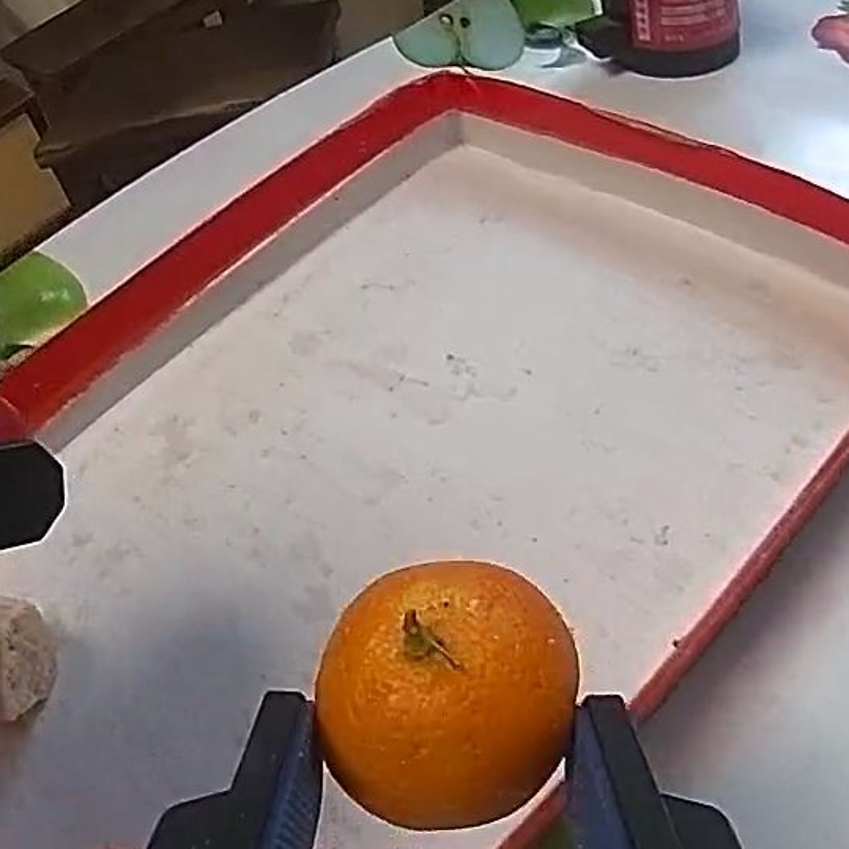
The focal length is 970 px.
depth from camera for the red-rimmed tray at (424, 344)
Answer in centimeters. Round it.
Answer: Approx. 29 cm
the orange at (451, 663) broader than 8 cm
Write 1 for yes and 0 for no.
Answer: 0
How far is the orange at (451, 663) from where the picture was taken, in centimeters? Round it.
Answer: Approx. 11 cm
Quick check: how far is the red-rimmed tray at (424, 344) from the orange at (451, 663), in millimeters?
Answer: Approx. 185 mm
